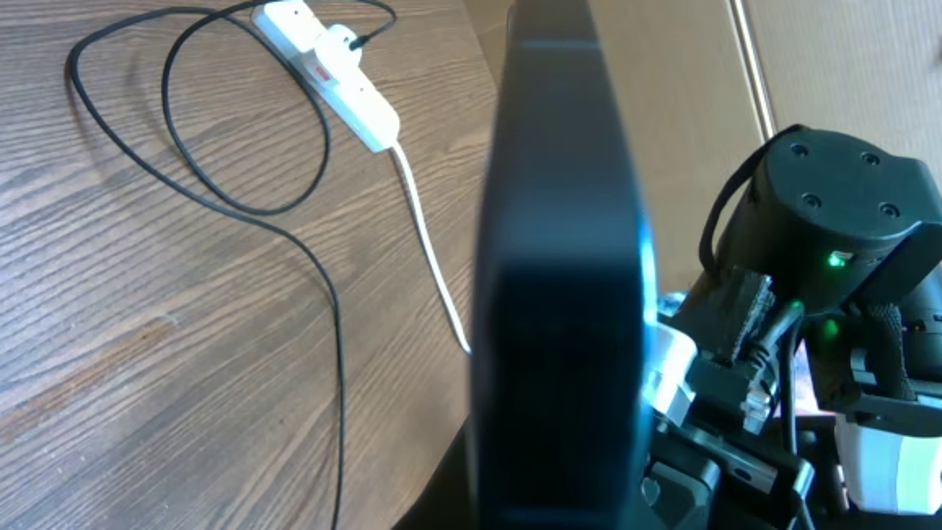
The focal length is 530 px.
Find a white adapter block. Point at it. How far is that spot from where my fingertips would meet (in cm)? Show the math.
Where the fingertips would meet: at (506, 425), depth ≈ 9.5 cm
White adapter block: at (312, 48), depth ≈ 55.3 cm
Ahead = object depth - fingertip depth = 55.3 - 9.5 = 45.8 cm
Right of the fingertips ≈ -20.8 cm
Down from the fingertips ≈ -23.2 cm
Distance = √(ahead² + right² + down²) = √(45.8² + (-20.8)² + (-23.2)²) = 55.4 cm
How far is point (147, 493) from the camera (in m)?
0.375
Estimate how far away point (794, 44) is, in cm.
84.3
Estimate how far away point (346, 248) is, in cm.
59.2
